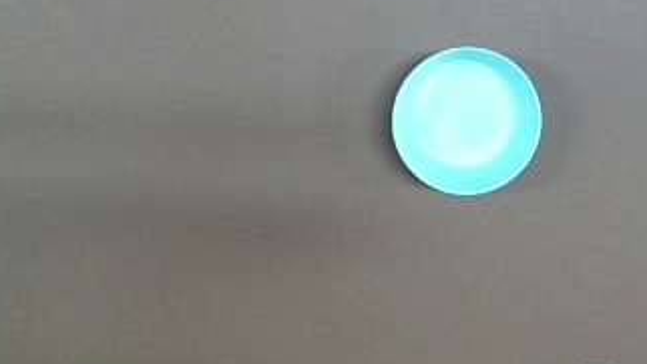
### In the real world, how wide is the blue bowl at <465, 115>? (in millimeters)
Around 123 millimeters, I'd say.

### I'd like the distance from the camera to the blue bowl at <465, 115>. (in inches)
Looks like 26.1 inches.

